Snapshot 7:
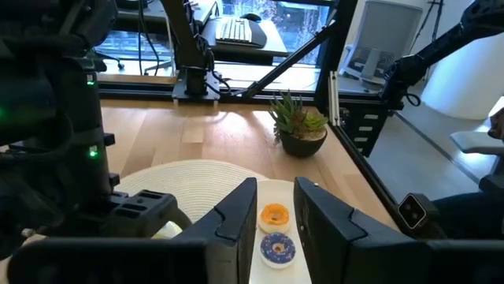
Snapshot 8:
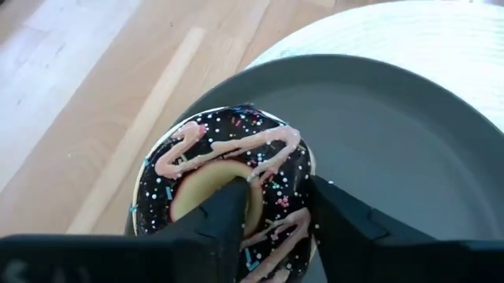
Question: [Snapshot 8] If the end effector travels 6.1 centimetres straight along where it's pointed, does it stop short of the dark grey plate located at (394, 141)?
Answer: No.

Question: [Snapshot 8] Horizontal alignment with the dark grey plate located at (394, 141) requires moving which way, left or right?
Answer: Right.

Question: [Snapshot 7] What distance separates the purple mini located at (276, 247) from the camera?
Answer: 35.4 centimetres.

